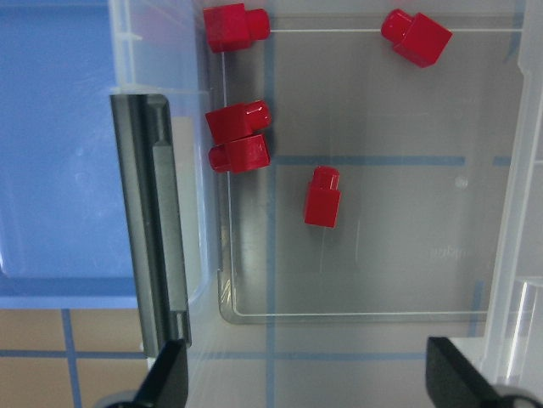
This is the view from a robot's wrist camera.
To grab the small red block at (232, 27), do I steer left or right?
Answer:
Left, judging by the image.
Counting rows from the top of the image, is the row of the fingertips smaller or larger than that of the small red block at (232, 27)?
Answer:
The row number is larger for the fingertips.
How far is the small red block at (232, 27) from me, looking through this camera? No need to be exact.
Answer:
35 cm or so.
